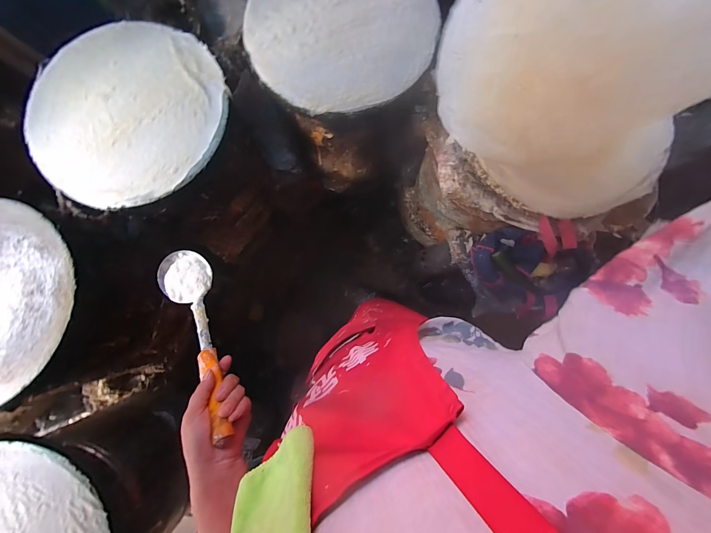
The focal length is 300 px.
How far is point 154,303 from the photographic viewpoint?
2.374 feet

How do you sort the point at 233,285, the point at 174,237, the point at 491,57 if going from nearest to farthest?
the point at 491,57, the point at 174,237, the point at 233,285

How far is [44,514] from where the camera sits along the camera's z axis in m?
0.481

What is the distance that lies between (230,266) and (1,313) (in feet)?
2.322

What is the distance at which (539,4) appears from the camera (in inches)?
14.67

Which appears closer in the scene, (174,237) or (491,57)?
(491,57)

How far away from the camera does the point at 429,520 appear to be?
160 mm

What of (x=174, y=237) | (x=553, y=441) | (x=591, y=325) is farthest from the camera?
(x=174, y=237)

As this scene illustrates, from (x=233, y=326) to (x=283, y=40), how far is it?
39.89 inches

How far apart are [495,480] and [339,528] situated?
4.01 inches

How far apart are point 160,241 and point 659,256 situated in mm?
1051

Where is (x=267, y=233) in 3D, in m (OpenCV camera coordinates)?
(-0.371, -0.138, 1.259)

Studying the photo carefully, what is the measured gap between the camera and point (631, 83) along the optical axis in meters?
0.303

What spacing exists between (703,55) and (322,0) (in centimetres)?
58.8

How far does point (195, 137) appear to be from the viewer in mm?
561

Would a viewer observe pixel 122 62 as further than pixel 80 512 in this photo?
Yes

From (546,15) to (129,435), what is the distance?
100.3 centimetres

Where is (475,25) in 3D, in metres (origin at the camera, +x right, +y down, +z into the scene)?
(0.178, -0.359, 0.445)

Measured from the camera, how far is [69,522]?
19.07 inches

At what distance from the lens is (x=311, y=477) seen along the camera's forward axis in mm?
220

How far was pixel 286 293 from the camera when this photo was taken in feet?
4.388

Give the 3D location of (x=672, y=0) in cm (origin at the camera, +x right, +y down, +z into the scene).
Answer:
(30.1, -25.3, 28.5)

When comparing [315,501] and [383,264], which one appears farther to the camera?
[383,264]
